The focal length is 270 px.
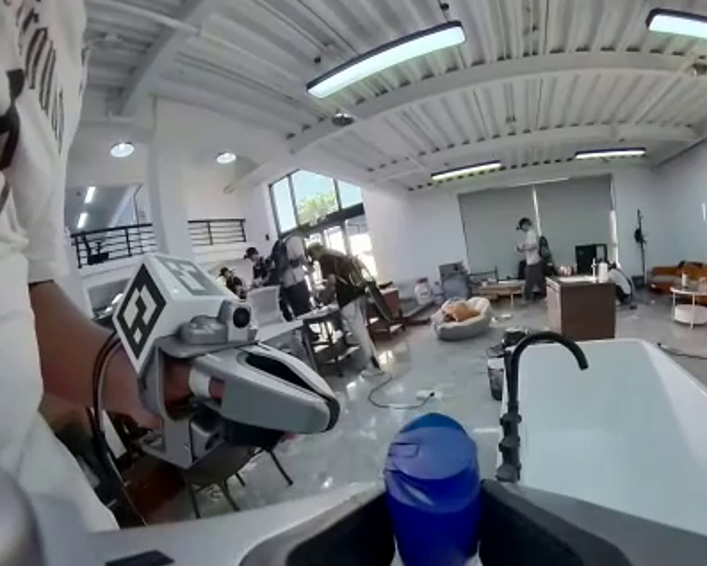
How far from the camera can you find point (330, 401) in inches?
8.10

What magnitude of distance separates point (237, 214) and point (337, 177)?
488.4cm

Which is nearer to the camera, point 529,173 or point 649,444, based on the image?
point 649,444

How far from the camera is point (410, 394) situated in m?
2.20

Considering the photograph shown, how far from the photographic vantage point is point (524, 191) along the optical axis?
179.97 inches

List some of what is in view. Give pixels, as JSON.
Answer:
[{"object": "blue bottle", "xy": [433, 563]}]

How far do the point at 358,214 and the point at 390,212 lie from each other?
0.69m

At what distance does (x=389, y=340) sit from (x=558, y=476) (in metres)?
3.46

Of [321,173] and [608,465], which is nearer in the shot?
[608,465]

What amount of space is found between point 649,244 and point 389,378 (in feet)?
18.03

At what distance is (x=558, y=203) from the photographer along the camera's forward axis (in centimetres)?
423.9

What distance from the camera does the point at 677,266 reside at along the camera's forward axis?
279.2 cm

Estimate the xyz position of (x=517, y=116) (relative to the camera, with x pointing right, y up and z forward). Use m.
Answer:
(1.988, 2.394, 3.058)

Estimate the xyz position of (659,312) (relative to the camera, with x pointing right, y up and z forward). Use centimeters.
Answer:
(428.4, -13.1, 225.9)

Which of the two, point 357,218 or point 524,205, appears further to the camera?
point 357,218

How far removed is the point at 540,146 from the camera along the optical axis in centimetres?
375.7

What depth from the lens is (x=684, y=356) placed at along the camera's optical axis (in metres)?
1.17

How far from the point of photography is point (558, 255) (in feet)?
14.19
